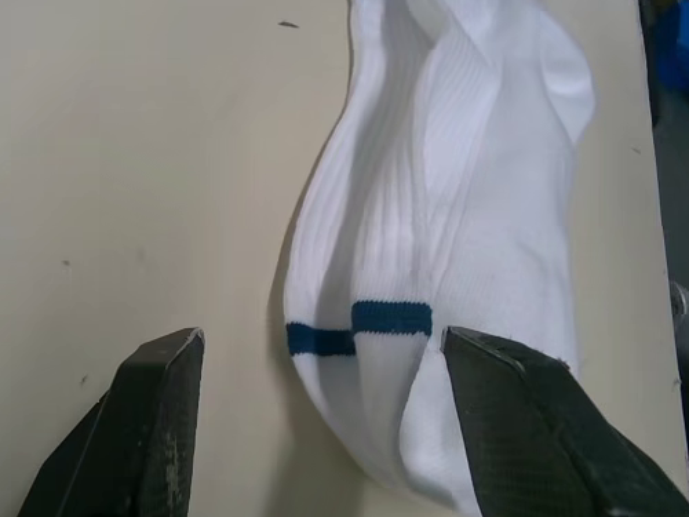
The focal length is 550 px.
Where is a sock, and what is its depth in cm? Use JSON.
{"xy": [433, 219], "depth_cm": 13.7}
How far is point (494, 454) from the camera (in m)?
0.078
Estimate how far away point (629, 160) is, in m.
0.223
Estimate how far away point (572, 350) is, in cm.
12.8
